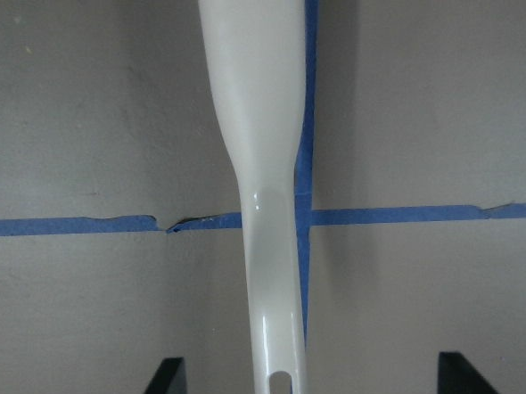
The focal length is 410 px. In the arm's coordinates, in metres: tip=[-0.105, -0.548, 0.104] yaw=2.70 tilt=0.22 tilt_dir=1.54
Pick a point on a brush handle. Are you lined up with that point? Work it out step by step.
Brush handle: pixel (253, 37)
Where the gripper would land: (302, 336)
Gap right in the image ≈ -0.016 m
Gap up in the image ≈ 0.120 m
Image right, in the arm's axes = (cos(yaw), sin(yaw)) = (cos(2.70), sin(2.70)) = (-0.904, 0.427)
Image up, in the arm's axes = (-sin(yaw), cos(yaw)) = (-0.427, -0.904)
Move = gap right * image right + gap up * image up = -0.016 * (-0.904, 0.427) + 0.120 * (-0.427, -0.904) = (-0.037, -0.115) m
Goal = tip + move = (-0.105, -0.548) + (-0.037, -0.115) = (-0.142, -0.663) m
Distance to move = sqrt((-0.037)^2 + (-0.115)^2) = 0.121 m
Lined up (within 0.02 m)? 0.121 >= 0.02, so no
